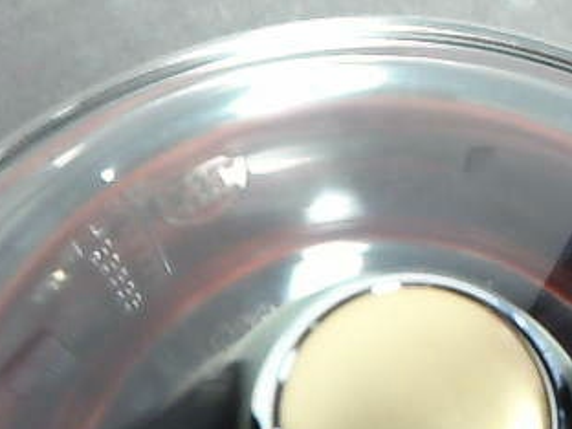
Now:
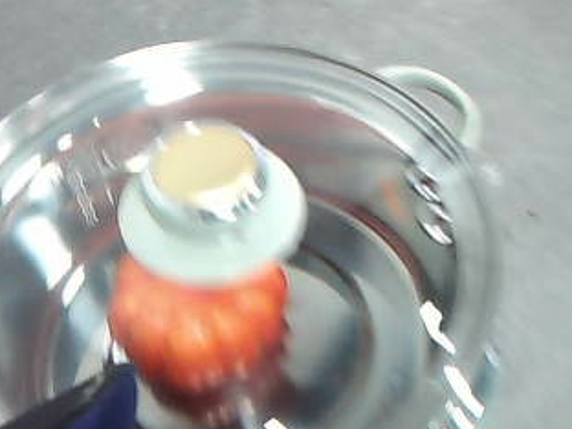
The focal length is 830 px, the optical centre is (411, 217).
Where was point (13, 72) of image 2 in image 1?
[22, 4]
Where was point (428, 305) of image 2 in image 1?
out of view
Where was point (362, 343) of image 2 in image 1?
out of view
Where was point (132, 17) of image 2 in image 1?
out of view
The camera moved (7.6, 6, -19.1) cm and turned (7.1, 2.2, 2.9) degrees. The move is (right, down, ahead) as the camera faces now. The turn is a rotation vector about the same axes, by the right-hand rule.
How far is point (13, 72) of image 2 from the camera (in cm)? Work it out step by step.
Match in image 1: (22, 4)
Lens distortion: small
With the camera's turn undone = (22, 4) rotated by (-7.1, -2.2, -2.9) degrees = (-16, 128)
Parallax in y = 128 - 72 = 56 px
Pixels from centre = 128 - 217 = -89 px
Depth = (focal length * move down - pixels from centre * move ahead) / parallax = (830 * 6 - (-89) * (-19.1)) / 56 = (4980 - 1699.9) / 56 = 3280.1 / 56 = 58.6 cm
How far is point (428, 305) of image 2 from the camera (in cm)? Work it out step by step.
Match in image 1: out of view, so can't triangulate
Depth by eye: about 42.8 cm
